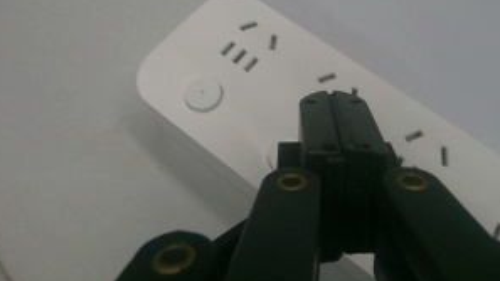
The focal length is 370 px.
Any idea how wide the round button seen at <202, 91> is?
1.5 centimetres.
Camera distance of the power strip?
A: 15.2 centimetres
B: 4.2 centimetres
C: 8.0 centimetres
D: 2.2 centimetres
A
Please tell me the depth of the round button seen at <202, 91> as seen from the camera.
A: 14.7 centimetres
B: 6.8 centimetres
A
